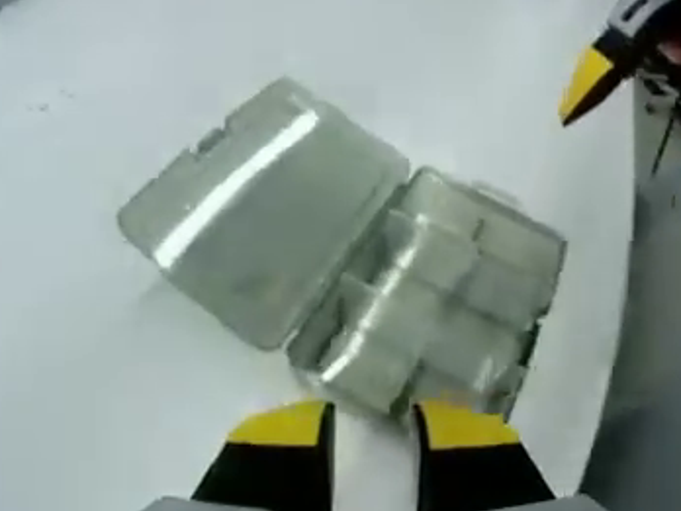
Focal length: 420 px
the open lid at x=261, y=190 depth (from camera) - 25.6 cm
viewer distance to the point at x=296, y=273 - 24.1 cm
estimated depth of the point at x=92, y=112 - 36.9 cm
range the open lid at x=261, y=190 to the point at x=349, y=186 - 5.9 cm
camera depth of the point at x=349, y=186 - 27.5 cm
true distance the point at x=249, y=110 to the point at x=656, y=106 - 249.1 cm
the point at x=302, y=247 to the point at x=296, y=273 dist - 1.7 cm
